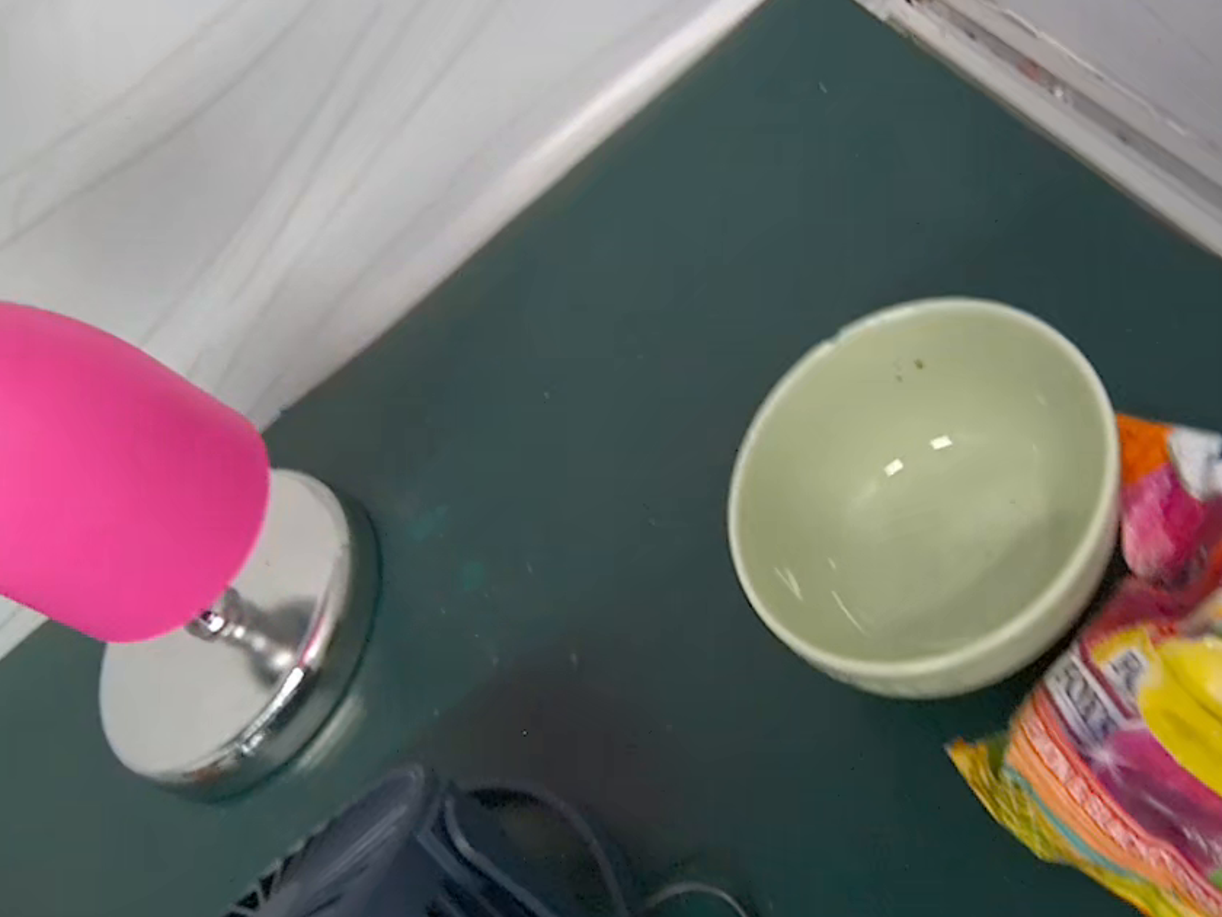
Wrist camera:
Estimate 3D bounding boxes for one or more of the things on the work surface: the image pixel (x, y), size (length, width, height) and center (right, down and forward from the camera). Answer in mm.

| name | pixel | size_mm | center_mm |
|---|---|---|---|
| light green bowl | [924, 504] | [118, 114, 68] | [105, 22, 304] |

